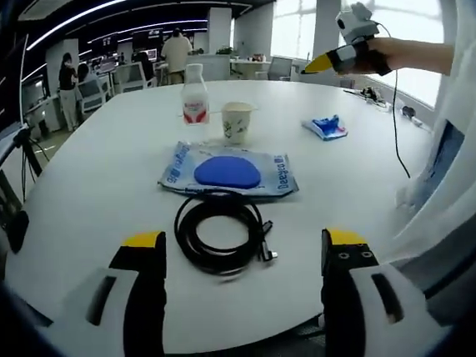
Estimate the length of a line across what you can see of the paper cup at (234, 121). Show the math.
Real size ~ 5.6 cm
Edge pixels: (221, 118), (247, 125)
Apparent size = sqrt((247 - 221)**2 + (125 - 118)**2) = 27 px
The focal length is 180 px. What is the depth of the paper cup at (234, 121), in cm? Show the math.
Distance from the camera = focal length * real size / apparent size = 180 * 5.6 / 27 = 37.3 cm
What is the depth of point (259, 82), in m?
1.108
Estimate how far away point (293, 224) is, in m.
0.222
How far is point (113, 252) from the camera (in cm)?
15.5
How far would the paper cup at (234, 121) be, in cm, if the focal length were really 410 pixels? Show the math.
Distance from the camera = focal length * real size / apparent size = 410 * 5.6 / 27 = 85.0 cm
